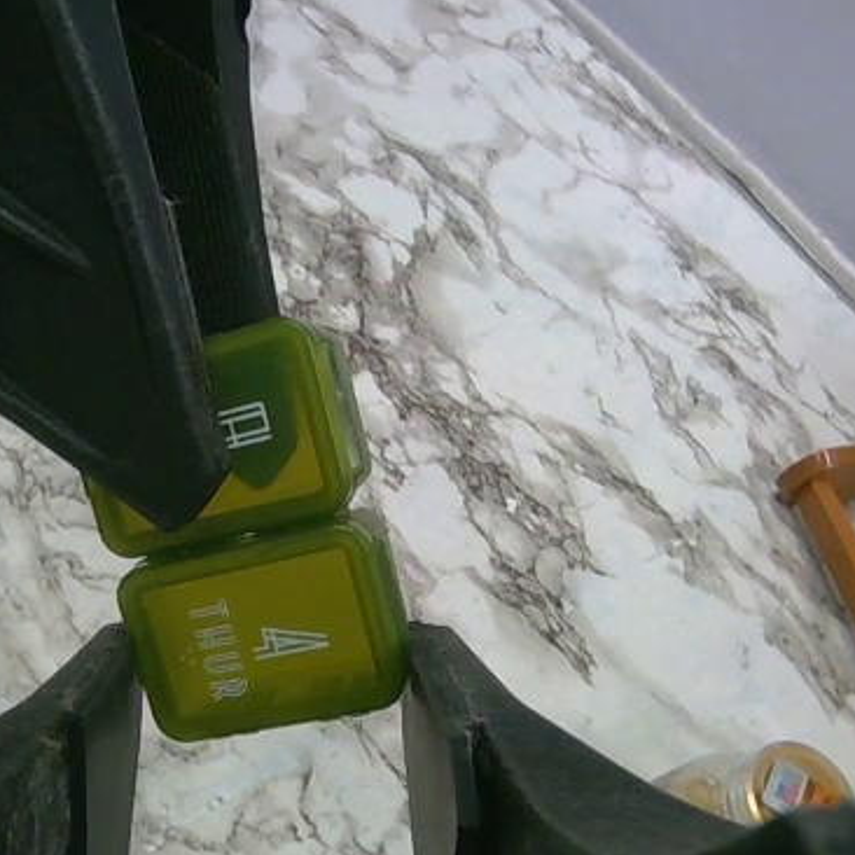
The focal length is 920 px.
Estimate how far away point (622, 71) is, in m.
0.651
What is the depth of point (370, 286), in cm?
48.9
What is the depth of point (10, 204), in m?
0.121
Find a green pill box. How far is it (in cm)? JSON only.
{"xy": [260, 634], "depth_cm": 13.4}
